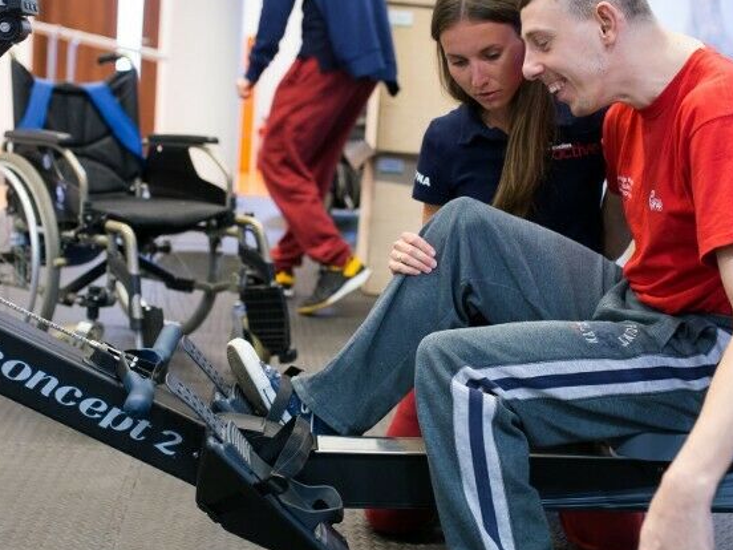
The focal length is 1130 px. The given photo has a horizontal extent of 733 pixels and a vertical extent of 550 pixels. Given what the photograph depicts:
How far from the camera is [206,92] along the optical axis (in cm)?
611

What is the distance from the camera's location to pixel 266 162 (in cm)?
401

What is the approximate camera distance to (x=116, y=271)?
2.83 metres

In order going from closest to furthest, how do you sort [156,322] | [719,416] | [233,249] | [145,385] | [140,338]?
[719,416], [145,385], [156,322], [140,338], [233,249]

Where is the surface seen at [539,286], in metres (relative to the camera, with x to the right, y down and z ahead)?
(0.26, 0.02, 1.70)

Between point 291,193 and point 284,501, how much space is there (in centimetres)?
255

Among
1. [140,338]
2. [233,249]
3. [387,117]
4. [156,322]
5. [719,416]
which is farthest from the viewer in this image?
[233,249]

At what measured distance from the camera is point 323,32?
3.95 meters

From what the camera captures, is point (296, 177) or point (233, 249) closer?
point (296, 177)

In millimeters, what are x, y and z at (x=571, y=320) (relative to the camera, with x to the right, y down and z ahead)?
(302, 67, 1658)

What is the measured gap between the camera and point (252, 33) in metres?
8.74

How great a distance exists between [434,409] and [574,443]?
0.75ft

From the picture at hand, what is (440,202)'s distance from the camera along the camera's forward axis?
210cm

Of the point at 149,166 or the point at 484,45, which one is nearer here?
the point at 484,45

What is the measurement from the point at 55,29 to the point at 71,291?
3.96 metres

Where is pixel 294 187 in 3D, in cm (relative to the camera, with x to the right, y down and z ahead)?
(-26, -31, 399)

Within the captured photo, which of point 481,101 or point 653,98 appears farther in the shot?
point 481,101

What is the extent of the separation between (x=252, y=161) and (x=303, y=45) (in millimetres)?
4907

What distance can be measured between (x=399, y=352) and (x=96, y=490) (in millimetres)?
850

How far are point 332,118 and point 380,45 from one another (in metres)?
0.31

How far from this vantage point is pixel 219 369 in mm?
3082

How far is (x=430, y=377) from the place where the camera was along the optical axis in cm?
147

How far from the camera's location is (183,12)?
19.5 feet
